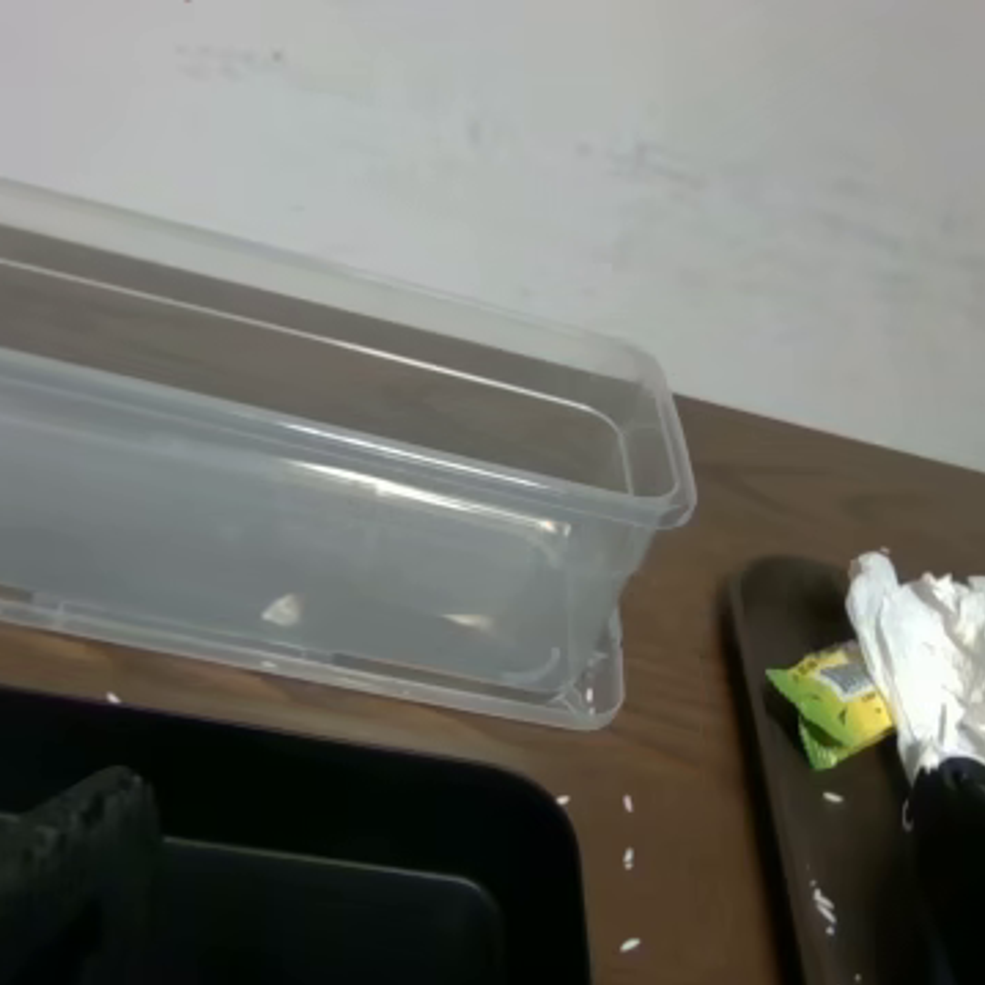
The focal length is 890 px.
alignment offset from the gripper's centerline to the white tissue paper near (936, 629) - Right 7 inches; down 5 inches
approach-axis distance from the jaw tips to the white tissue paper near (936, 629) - 9 inches
